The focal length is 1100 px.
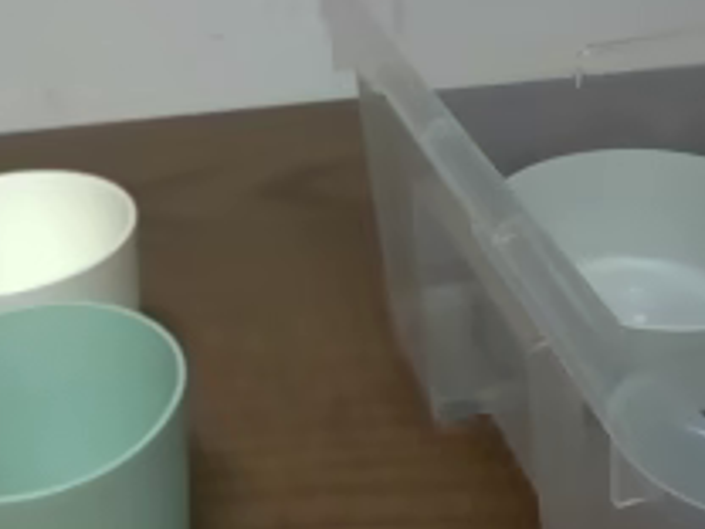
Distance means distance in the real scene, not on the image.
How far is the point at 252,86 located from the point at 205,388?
9.85 inches

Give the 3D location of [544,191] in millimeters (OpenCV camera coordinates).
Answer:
(75, -28, 424)

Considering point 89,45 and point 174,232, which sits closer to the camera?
point 174,232

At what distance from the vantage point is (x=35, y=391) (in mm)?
312

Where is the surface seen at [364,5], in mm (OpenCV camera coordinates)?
(4, -81, 343)

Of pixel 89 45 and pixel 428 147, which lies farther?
pixel 89 45

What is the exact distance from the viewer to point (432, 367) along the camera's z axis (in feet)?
1.243

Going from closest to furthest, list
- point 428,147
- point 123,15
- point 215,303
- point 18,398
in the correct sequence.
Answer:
point 428,147 < point 18,398 < point 215,303 < point 123,15

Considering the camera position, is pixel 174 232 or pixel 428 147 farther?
pixel 174 232

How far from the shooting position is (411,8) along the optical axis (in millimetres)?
377

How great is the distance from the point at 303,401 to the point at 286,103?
10.45 inches

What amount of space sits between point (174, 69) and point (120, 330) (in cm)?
33.1

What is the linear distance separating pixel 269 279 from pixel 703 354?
19.9cm

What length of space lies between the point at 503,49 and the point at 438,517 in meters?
0.165

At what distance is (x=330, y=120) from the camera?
1.986 ft

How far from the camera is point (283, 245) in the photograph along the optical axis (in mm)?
493

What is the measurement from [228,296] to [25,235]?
0.352 feet

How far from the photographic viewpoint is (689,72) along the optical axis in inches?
16.29

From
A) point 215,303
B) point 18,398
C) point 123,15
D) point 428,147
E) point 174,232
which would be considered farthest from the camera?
point 123,15

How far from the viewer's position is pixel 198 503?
0.356 metres

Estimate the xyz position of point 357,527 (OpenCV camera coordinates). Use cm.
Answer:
(0.2, 8.1, 34.2)

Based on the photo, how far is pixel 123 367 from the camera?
0.991 ft

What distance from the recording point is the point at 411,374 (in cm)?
40.7
